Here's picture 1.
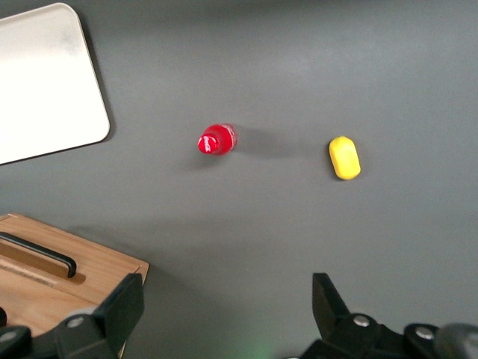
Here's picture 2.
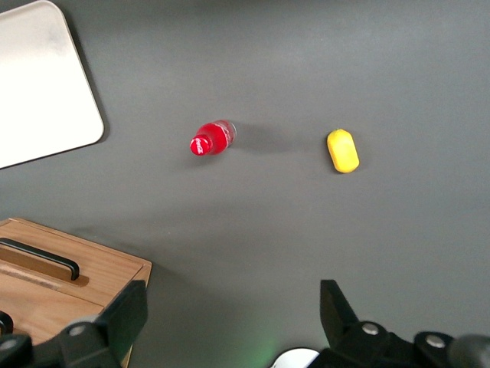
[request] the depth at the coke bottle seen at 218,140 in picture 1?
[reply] Somewhere near 408mm.
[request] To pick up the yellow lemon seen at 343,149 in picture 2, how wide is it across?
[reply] Probably around 45mm.
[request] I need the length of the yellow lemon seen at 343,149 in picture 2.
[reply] I'd guess 81mm.
